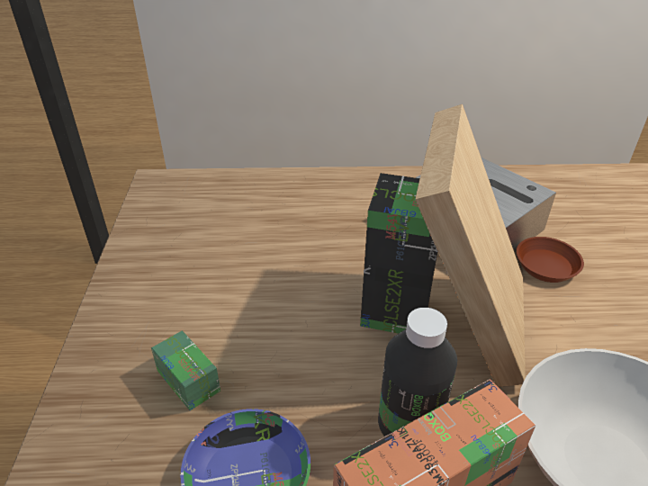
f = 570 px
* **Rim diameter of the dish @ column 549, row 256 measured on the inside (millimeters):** 71
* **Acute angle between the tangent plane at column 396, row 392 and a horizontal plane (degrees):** 90
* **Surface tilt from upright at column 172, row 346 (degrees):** 90
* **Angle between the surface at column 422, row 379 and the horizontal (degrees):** 59
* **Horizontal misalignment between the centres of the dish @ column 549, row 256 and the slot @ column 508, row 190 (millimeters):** 84
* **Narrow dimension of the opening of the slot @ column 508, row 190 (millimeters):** 15
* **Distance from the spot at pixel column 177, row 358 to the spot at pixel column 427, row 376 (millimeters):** 234
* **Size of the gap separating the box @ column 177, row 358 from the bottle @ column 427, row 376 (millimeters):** 151
